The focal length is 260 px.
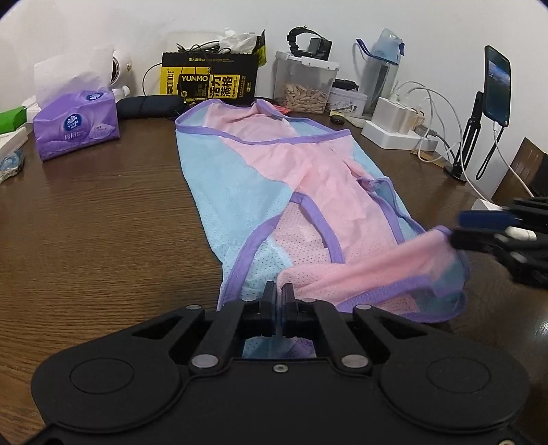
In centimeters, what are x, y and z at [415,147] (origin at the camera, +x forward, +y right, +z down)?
(47.7, 28.9, -16.7)

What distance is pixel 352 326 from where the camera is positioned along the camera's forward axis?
0.09 m

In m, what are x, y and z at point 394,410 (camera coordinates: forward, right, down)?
(0.041, 0.025, 0.040)

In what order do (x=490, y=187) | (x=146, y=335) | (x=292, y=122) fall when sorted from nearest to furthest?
(x=146, y=335) → (x=292, y=122) → (x=490, y=187)

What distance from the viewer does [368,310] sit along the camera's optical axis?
3.50 inches

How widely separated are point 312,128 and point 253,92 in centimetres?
16.2

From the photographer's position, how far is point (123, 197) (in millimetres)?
222

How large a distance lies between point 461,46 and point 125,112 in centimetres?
95.0

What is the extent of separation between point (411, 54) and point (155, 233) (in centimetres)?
75.5

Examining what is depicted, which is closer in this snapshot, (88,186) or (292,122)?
(88,186)

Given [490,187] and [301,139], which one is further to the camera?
[490,187]

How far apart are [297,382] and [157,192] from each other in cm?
23.5

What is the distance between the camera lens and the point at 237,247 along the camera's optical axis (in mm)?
194

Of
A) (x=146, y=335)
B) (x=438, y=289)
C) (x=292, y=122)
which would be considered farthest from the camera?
(x=292, y=122)

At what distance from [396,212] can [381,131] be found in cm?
23.4

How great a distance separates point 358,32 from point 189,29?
1.314 feet

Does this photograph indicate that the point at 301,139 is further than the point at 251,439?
Yes

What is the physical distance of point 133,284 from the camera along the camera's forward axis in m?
0.16

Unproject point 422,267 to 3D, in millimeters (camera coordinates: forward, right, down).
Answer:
(174, 109, 32)

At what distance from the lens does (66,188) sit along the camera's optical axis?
0.22 meters

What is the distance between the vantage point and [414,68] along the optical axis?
0.56 metres

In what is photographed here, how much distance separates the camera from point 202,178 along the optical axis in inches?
10.22

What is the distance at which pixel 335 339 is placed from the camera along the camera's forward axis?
7.0cm
